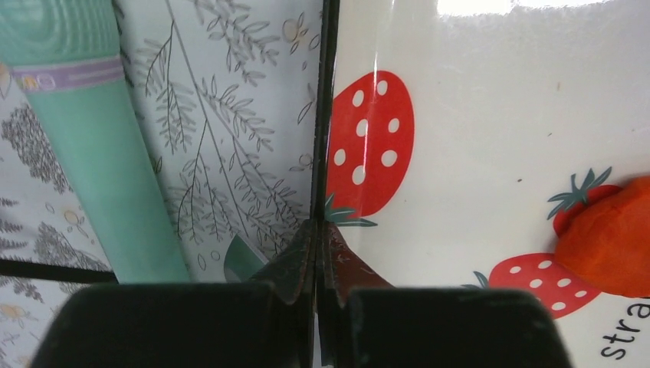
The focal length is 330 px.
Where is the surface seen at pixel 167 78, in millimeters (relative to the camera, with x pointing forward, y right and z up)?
(150, -73, 50)

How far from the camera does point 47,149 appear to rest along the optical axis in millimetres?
177

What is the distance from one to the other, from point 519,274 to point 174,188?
0.596 ft

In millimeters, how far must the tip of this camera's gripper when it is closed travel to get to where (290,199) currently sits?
27

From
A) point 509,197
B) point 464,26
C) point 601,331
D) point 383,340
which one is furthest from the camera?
point 601,331

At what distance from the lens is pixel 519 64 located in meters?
0.12

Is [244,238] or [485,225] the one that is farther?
[244,238]

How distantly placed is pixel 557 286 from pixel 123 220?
21.1 cm

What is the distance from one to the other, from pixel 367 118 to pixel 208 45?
7.5 centimetres

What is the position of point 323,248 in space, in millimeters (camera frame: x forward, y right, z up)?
(105, -1, -19)

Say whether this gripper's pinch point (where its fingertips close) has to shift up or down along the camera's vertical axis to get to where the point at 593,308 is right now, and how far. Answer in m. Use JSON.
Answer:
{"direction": "down", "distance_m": 0.042}

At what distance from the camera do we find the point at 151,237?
0.16m

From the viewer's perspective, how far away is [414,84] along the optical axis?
0.440ft

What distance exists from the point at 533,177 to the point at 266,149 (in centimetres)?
12.0

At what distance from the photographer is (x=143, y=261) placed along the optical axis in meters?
0.16

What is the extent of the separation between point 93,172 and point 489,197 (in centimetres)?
17.3

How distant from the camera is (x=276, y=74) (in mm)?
142

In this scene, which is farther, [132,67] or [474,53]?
[132,67]

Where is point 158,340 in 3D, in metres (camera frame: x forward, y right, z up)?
(0.030, -0.016, -0.014)

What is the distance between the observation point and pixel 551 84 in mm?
125

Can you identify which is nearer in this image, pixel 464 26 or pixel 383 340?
pixel 383 340

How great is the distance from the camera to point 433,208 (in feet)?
0.51

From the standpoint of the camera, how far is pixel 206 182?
0.558ft

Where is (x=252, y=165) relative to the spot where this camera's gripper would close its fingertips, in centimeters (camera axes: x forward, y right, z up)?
(1.3, -3.4, 2.9)

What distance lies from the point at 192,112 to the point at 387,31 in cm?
9.4

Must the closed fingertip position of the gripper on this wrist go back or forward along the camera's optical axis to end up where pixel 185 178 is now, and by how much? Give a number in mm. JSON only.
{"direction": "forward", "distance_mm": 22}

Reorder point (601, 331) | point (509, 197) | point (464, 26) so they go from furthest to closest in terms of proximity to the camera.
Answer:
point (601, 331) → point (509, 197) → point (464, 26)
